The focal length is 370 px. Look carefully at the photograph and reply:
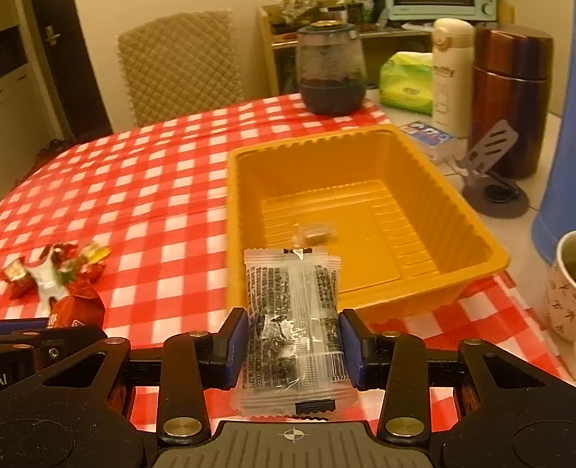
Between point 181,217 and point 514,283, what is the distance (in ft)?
1.282

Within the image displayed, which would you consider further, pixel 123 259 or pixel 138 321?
pixel 123 259

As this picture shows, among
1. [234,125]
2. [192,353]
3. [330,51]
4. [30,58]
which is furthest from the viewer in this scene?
[30,58]

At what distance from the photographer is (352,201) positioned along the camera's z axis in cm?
44.8

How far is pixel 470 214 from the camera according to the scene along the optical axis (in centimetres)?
30.2

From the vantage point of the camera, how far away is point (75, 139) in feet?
9.812

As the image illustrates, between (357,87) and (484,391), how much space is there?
64.1 centimetres

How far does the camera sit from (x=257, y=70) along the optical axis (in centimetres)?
144.5

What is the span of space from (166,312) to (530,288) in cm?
35.2

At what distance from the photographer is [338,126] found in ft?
2.031

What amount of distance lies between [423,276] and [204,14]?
1199mm

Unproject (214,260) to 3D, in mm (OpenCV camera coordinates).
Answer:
(-79, 29, 401)

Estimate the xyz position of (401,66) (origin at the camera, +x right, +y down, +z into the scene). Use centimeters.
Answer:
(21.0, -30.9, 62.9)

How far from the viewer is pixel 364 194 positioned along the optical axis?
454 millimetres

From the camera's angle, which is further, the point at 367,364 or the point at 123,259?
the point at 123,259

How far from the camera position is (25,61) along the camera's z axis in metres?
2.384

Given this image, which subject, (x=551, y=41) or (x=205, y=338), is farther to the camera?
(x=551, y=41)

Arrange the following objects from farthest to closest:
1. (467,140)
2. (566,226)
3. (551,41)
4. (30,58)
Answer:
1. (30,58)
2. (467,140)
3. (551,41)
4. (566,226)

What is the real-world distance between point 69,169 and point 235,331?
2.395 feet

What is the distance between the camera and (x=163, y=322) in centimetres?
34.0

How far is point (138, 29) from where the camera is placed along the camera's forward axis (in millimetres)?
1115

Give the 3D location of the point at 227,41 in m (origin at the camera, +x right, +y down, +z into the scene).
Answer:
(-0.213, -0.670, 1.191)

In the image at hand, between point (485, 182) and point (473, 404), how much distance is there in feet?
1.422
